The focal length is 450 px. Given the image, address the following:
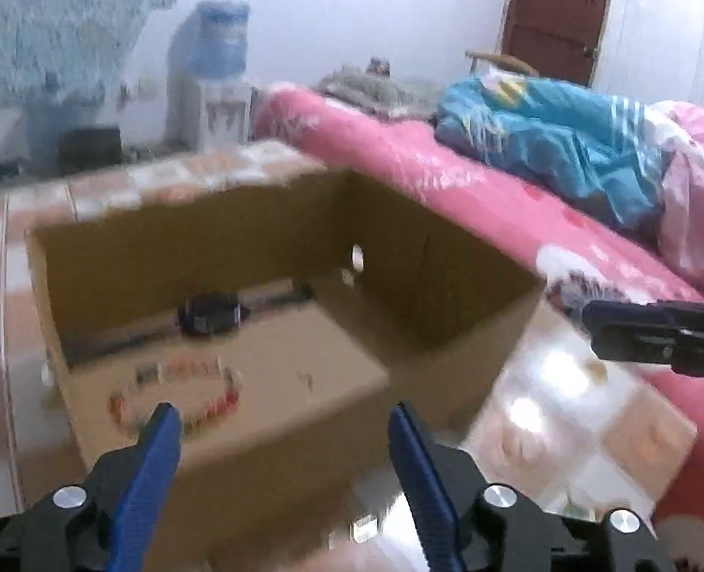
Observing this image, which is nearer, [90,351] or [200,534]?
[200,534]

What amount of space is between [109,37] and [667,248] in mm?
2128

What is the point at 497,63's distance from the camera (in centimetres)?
200.7

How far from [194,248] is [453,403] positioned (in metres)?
0.23

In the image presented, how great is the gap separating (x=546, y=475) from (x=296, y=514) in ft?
0.62

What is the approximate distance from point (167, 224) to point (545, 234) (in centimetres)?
47.9

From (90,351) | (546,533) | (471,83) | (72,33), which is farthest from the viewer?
(72,33)

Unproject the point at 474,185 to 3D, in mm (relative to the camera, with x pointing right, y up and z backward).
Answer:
(194, 156, -674)

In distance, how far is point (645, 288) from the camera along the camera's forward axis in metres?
0.52

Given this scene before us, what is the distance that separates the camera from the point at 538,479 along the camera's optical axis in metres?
0.29

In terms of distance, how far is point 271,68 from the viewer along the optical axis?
2.08m

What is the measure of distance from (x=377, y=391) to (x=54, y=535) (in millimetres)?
150

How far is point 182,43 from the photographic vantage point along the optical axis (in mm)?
1777

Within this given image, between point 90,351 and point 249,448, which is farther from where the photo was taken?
point 90,351

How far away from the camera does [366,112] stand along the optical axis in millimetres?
925

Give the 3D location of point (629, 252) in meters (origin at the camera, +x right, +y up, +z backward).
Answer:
(0.449, 0.056, -0.620)

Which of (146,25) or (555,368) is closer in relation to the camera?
(555,368)

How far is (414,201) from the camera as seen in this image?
370mm

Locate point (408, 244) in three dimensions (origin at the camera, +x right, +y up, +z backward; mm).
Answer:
(49, 36, -387)

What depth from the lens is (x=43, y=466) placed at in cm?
21.6

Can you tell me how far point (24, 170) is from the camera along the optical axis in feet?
5.29

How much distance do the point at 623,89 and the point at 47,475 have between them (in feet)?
9.90

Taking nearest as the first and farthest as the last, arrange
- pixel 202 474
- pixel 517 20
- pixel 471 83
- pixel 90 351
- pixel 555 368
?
pixel 202 474 < pixel 90 351 < pixel 555 368 < pixel 471 83 < pixel 517 20
